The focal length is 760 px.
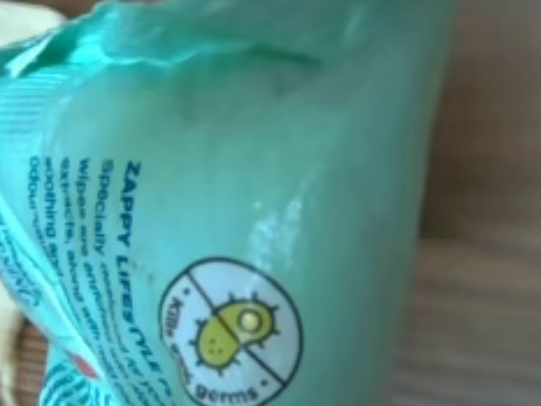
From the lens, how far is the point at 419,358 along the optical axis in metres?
0.192

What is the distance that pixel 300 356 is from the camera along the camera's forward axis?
0.209 feet

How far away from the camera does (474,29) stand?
0.581ft

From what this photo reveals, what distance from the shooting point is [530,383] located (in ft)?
0.604

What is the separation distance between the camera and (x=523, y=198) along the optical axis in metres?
0.179

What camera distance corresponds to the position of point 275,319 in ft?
0.208

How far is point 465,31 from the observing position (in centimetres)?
17.8

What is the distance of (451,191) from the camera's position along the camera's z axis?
7.23 inches
